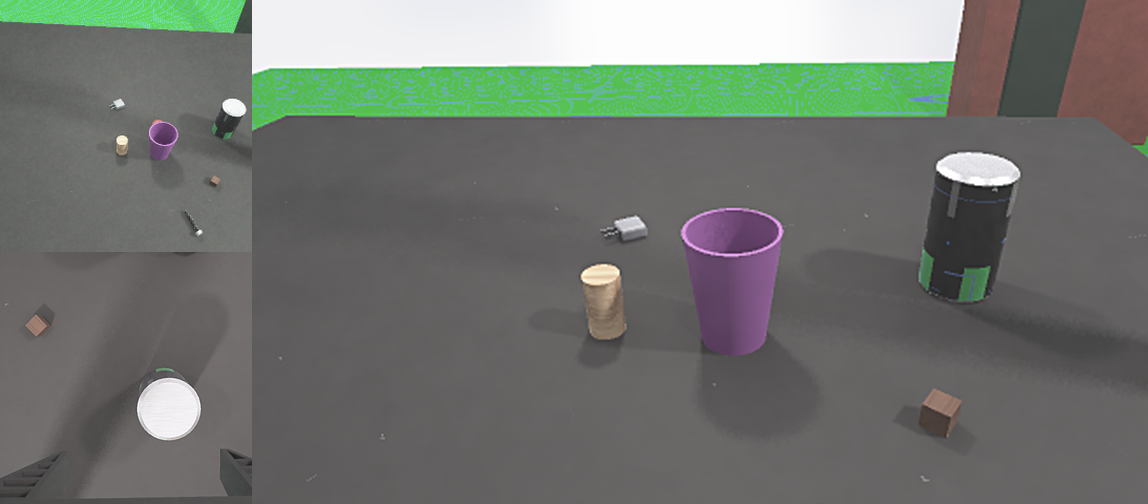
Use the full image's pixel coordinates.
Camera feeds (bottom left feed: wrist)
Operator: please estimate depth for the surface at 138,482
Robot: 49.7 cm.
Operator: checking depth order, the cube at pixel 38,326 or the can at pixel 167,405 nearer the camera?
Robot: The can.
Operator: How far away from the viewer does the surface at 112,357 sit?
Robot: 47.8 cm.
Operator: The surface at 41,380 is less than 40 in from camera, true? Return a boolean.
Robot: True
